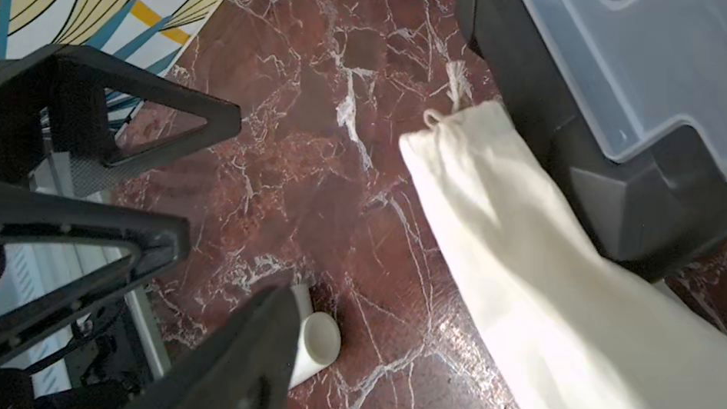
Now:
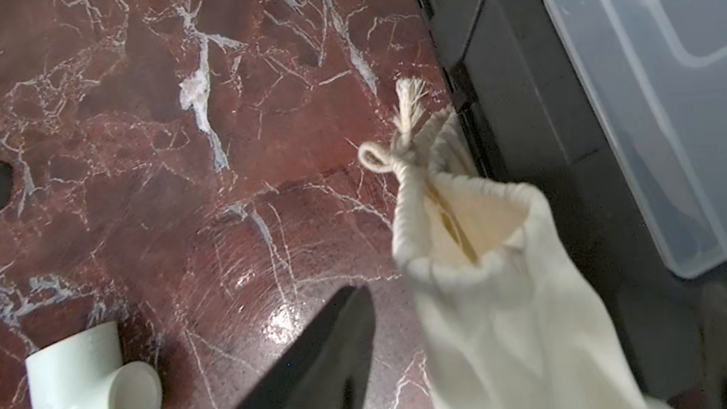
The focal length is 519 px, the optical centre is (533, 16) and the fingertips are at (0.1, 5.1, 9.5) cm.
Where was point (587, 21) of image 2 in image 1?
out of view
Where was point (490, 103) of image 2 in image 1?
[493, 64]
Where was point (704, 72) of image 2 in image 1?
[623, 12]
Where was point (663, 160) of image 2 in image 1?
[596, 80]
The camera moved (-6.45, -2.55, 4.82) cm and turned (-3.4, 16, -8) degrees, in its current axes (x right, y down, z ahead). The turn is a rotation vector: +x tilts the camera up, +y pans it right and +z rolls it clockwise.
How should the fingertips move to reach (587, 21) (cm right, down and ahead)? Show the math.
Match in image 1: out of view, so can't triangulate
Estimated depth: about 14.4 cm
Right of the camera = (x - centre x) * depth / focal length = (587 - 533) * 14.4 / 519 = 1.5 cm
Down from the camera = (y - centre y) * depth / focal length = (21 - 16) * 14.4 / 519 = 0.1 cm
Offset = (right, down, depth) - fingertips = (1.5, 0.1, 14.4) - (0.1, 5.1, 9.5) = (1.4, -5.0, 4.9) cm
Would closing now pinch that exact spot? no
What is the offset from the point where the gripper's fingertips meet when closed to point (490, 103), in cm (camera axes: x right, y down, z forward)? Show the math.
Match in image 1: (493, 64)
Lens distortion: small
With the camera's turn undone = (493, 64) rotated by (3.4, -16, 8) degrees = (336, 18)
Shift in x = 336 - 490 = -154 px
Pixels from centre = 336 - 533 = -197 px
Depth = (focal length * move right - pixels from centre * move ahead) / shift = (519 * (-6.45) - (-197) * 4.82) / (-154) = (-3347.55 - (-949.54)) / (-154) = -2398.01 / (-154) = 15.6 cm
Right of the camera: about -1.3 cm
Down from the camera: about 2.4 cm
Offset = (right, down, depth) - fingertips = (-1.3, 2.4, 15.6) - (0.1, 5.1, 9.5) = (-1.4, -2.7, 6.1) cm
Would closing now pinch that exact spot? no
